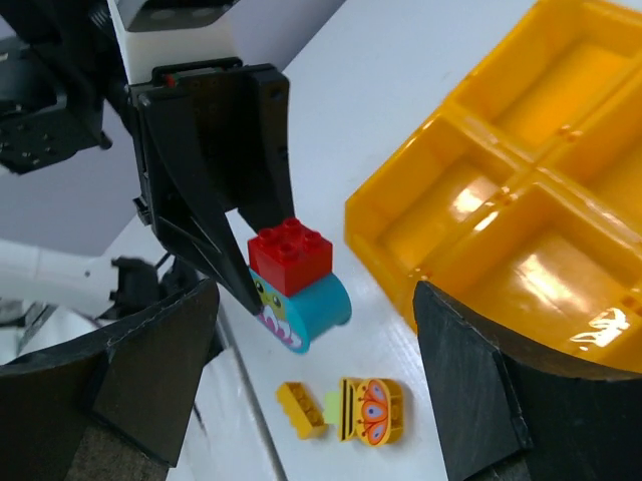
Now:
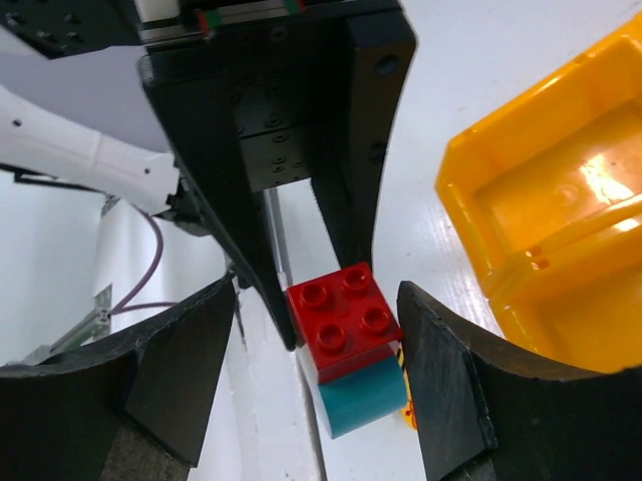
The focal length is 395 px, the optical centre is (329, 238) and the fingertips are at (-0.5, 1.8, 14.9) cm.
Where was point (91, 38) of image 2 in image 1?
[62, 149]
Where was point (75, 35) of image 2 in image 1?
[50, 149]
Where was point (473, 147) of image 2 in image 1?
[365, 203]
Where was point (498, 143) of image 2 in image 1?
[382, 198]
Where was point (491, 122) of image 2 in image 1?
[372, 182]
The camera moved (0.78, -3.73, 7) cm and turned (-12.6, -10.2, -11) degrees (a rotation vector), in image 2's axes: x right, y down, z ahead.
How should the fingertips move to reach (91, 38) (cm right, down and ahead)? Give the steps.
In image 1: (62, 149)
Lens distortion: small
Corrected for the turn = (62, 149) rotated by (12.6, 10.2, 11) degrees = (165, 21)
Parallax in x = 165 - 91 = 74 px
Pixels from centre = 165 - 329 = -164 px
Depth = (focal length · move right - pixels from centre · move ahead) / parallax = (395 · 0.78 - (-164) · 7) / 74 = (308.1 - (-1148)) / 74 = 1456.1 / 74 = 19.7 cm
Right of the camera ≈ -12.0 cm
Down from the camera ≈ -10.1 cm
Offset = (right, down, depth) - fingertips = (-12.0, -10.1, 19.7) - (-0.5, 1.8, 14.9) = (-11.5, -11.9, 4.8) cm
Between the fingers? no
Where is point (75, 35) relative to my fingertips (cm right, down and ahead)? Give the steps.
In image 1: (50, 149)
Lens distortion: small
Corrected for the turn = (50, 149) rotated by (12.6, 10.2, 11) degrees = (155, 20)
Parallax in x = 155 - 75 = 80 px
Pixels from centre = 155 - 329 = -174 px
Depth = (focal length · move right - pixels from centre · move ahead) / parallax = (395 · 0.78 - (-174) · 7) / 80 = (308.1 - (-1218)) / 80 = 1526.1 / 80 = 19.1 cm
Right of the camera ≈ -12.4 cm
Down from the camera ≈ -10.0 cm
Offset = (right, down, depth) - fingertips = (-12.4, -10.0, 19.1) - (-0.5, 1.8, 14.9) = (-11.9, -11.8, 4.2) cm
Between the fingers? no
